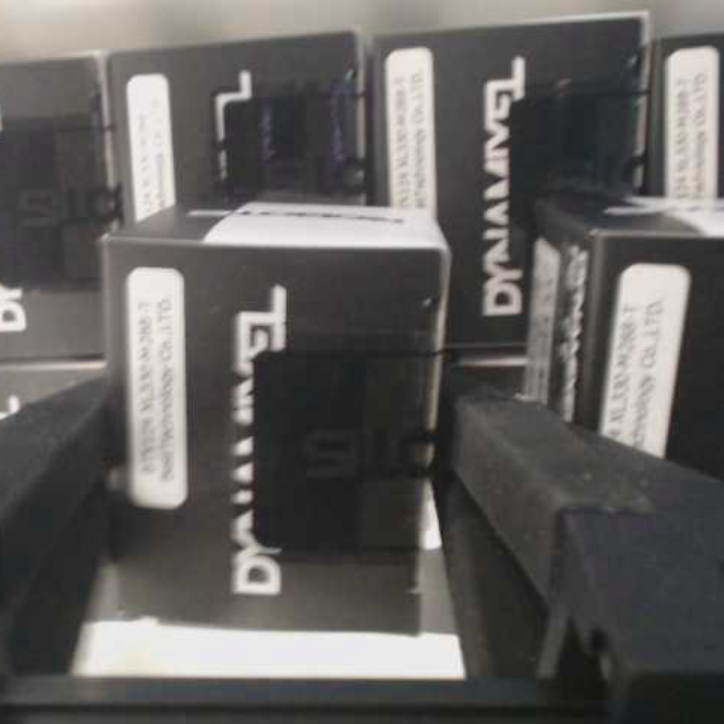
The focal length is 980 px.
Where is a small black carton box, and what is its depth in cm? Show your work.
Position in the image: (273, 331)
Opposite edges: (113, 409), (433, 421)
Apparent span = sqrt((433 - 113)**2 + (421 - 409)**2) = 320 px
Actual span ~ 4.5 cm
Depth = focal length * actual span / apparent span = 980 * 4.5 / 320 = 13.8 cm
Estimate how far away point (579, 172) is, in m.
0.170
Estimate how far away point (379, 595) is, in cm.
14.3
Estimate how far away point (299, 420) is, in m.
0.138
